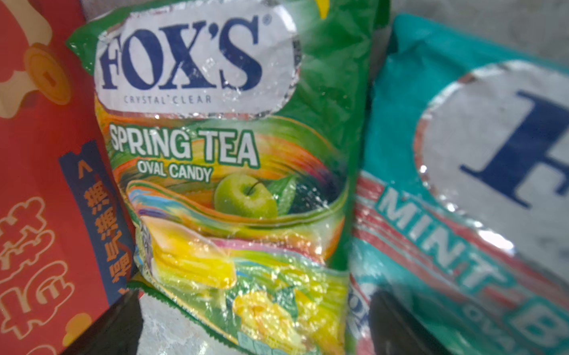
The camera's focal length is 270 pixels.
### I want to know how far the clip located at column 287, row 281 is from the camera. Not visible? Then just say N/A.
N/A

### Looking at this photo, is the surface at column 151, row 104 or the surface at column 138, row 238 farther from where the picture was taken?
the surface at column 138, row 238

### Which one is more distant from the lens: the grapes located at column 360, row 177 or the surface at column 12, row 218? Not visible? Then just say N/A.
N/A

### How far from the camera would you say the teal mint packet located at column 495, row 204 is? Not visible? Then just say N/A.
65 millimetres

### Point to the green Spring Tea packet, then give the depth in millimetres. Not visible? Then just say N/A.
column 233, row 162, 91 millimetres

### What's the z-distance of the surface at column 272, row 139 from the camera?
83 millimetres

